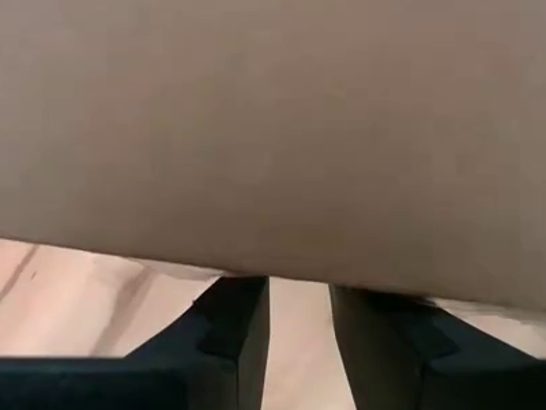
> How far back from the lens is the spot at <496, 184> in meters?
0.070 meters
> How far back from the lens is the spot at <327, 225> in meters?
0.072 meters
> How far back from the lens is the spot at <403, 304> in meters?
0.075 meters
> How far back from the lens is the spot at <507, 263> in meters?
0.071 meters
